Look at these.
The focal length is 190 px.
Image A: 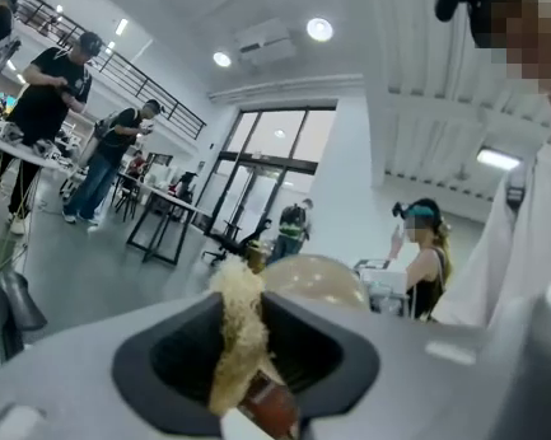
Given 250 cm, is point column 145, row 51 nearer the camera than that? no
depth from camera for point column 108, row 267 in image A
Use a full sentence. The picture puts point column 108, row 267 in image A at a depth of 126 cm.
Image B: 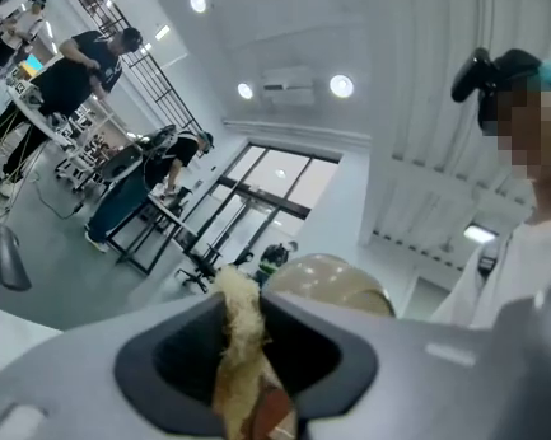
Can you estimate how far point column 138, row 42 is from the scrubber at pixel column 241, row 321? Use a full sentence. Measured in 3D, the distance from the scrubber at pixel column 241, row 321 to point column 138, row 42 is 178 cm.
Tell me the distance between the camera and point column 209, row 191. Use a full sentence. In camera coordinates, point column 209, row 191 has a depth of 648 cm.
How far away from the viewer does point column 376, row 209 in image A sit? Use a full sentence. Measured from the camera, point column 376, row 209 in image A is 362 cm away.
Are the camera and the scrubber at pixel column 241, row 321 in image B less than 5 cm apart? no
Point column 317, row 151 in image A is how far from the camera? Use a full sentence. Measured from the camera, point column 317, row 151 in image A is 485 cm away.
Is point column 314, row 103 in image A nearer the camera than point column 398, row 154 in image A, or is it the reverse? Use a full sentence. Between point column 314, row 103 in image A and point column 398, row 154 in image A, the one closer to the camera is point column 398, row 154 in image A.
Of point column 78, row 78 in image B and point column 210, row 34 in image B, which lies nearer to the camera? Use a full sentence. Of point column 78, row 78 in image B and point column 210, row 34 in image B, nearest the camera position is point column 78, row 78 in image B.
